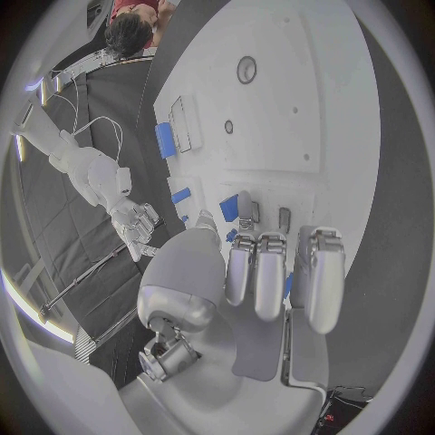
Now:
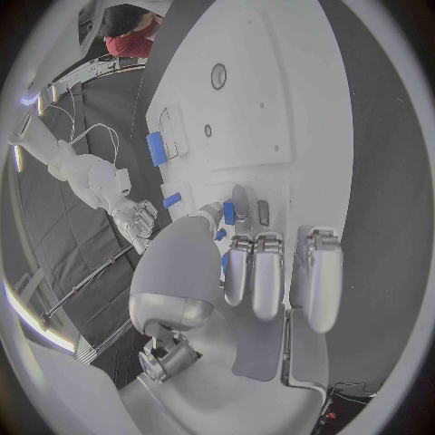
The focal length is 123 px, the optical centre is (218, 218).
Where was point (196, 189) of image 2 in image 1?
[208, 187]
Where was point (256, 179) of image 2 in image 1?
[278, 185]
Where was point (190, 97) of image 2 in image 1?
[209, 89]
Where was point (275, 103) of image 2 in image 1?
[309, 110]
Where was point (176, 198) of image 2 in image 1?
[184, 193]
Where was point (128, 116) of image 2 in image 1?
[133, 106]
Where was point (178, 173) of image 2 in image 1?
[188, 168]
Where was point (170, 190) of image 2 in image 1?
[179, 185]
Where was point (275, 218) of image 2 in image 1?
[297, 227]
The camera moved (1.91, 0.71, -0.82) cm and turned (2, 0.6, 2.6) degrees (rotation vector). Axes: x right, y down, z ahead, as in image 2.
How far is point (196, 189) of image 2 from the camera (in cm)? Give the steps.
In image 1: (208, 187)
Lens distortion: too large to triangulate
Depth by eye: about 22.1 cm
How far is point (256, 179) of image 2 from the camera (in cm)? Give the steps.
In image 1: (278, 185)
Lens distortion: too large to triangulate
Depth by eye: about 12.3 cm
